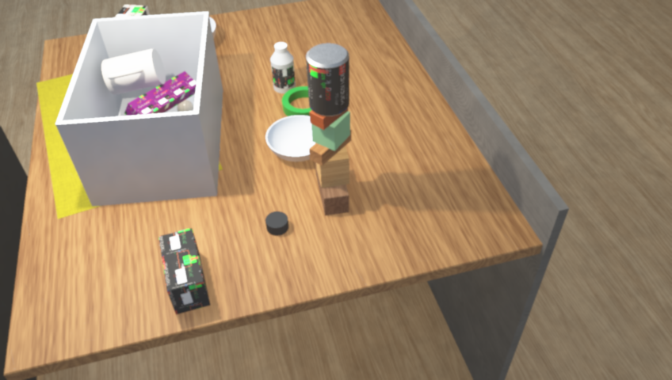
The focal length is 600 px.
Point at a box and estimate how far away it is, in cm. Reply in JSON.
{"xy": [183, 271], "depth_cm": 104.9}
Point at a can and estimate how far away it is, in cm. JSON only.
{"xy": [328, 79], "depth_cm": 102.4}
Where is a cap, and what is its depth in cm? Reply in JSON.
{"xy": [276, 223], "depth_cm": 118.8}
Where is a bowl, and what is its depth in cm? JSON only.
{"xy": [291, 138], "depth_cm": 139.7}
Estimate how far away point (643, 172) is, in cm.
230.6
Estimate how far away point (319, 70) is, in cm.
101.3
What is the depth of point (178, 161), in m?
1.200
